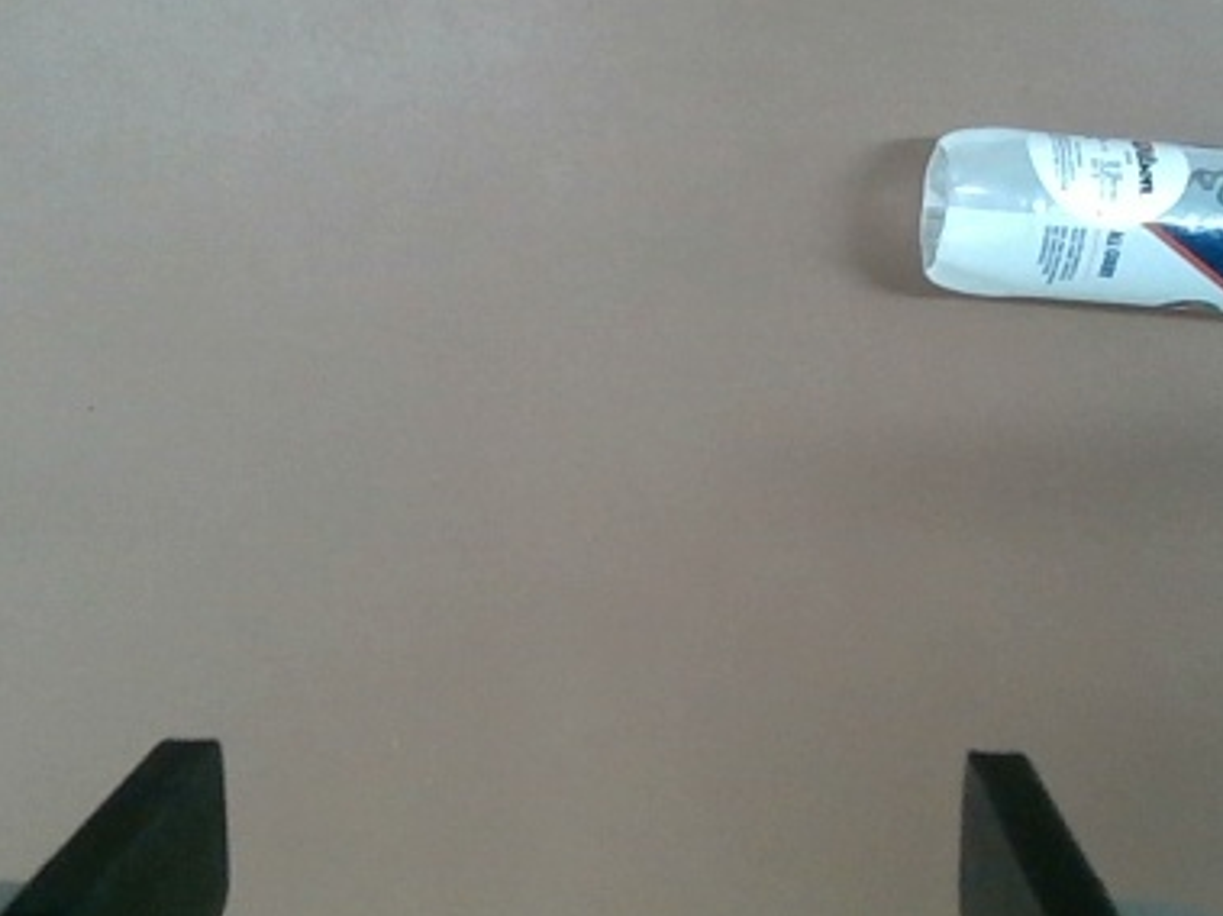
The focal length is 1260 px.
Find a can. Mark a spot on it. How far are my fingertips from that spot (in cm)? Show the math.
Where the fingertips would meet: pixel (596, 822), depth ~ 16.4 cm
Can: pixel (1034, 214), depth ~ 53.3 cm
Ahead = object depth - fingertip depth = 53.3 - 16.4 = 36.9 cm
Right of the fingertips ~ 16.3 cm
Down from the fingertips ~ -12.0 cm
Total distance = sqrt(ahead**2 + right**2 + down**2) = sqrt(36.9**2 + 16.3**2 + (-12.0)**2) = 42.1 cm
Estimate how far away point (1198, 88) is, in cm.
59.3
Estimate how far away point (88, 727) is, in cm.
66.8
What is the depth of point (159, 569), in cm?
65.0
